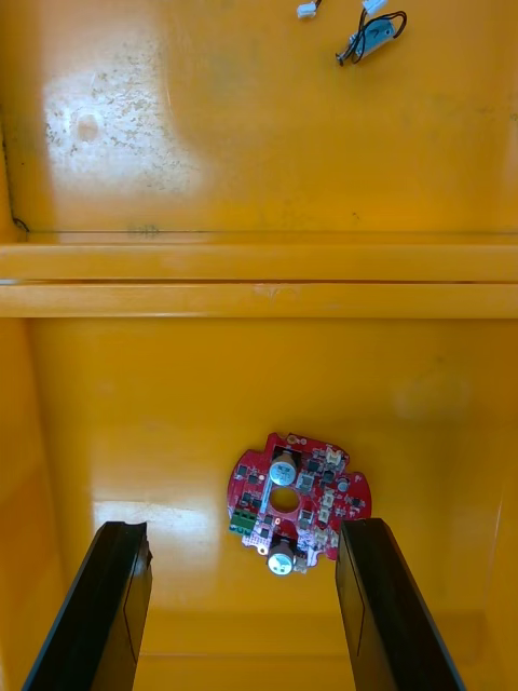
| distance from pixel (492,559) to pixel (478,411) (cm) | 11.2 |
| pixel (307,134)/the circuit board at (297,502) farther from lens | circuit board at (297,502) |
| dist the circuit board at (297,502) to pixel (95,405) (cm) | 14.3 |
| 3D distance between pixel (307,134) and pixel (65,189) (cm) | 13.6 |
| pixel (372,150)/pixel (492,559) farther from lens | pixel (492,559) |
